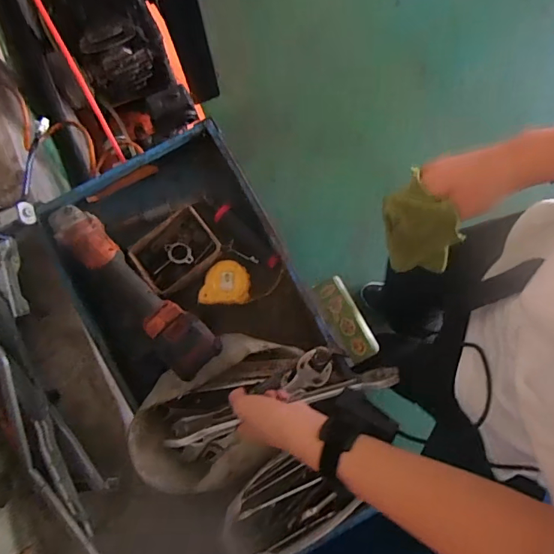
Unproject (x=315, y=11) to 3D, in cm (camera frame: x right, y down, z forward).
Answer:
(14.6, -99.9, 168.2)

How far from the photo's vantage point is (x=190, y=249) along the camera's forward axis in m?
0.77

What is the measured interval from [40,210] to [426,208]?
1.952 ft

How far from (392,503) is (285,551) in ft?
1.10

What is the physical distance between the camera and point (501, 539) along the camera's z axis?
32.6 centimetres

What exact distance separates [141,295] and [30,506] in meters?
0.37

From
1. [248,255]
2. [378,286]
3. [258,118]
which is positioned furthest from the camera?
[258,118]

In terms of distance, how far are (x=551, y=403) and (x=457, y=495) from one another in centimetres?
10.5

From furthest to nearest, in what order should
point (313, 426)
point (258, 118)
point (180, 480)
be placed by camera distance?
1. point (258, 118)
2. point (180, 480)
3. point (313, 426)

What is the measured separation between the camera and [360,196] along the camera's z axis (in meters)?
1.81

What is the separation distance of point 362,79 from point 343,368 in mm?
1448

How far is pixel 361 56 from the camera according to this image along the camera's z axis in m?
1.74

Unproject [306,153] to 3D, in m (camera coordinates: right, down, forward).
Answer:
(0.117, -0.497, 1.801)

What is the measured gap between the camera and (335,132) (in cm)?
180.8

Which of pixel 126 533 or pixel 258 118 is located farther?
pixel 258 118

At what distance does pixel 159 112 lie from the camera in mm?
858

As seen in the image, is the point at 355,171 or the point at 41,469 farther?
the point at 355,171

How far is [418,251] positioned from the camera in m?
0.51

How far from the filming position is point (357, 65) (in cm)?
174.8

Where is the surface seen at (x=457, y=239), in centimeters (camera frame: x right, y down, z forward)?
(20.5, -4.3, 50.7)

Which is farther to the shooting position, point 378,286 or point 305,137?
point 305,137

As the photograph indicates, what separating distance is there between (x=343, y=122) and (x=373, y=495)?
163.7cm

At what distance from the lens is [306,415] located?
1.524ft
